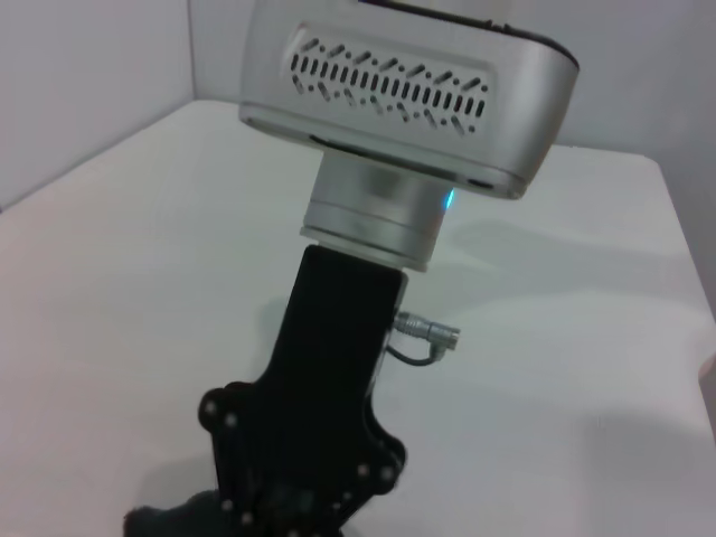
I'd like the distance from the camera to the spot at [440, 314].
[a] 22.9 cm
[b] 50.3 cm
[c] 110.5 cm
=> [b] 50.3 cm
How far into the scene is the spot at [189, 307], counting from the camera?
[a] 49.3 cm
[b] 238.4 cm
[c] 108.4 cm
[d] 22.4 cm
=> [a] 49.3 cm
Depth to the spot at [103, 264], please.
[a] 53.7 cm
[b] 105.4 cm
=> [a] 53.7 cm
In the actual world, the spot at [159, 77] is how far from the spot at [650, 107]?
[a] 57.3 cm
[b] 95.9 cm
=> [a] 57.3 cm
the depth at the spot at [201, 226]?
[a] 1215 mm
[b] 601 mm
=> [b] 601 mm
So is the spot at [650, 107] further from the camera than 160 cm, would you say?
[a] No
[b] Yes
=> [a] No
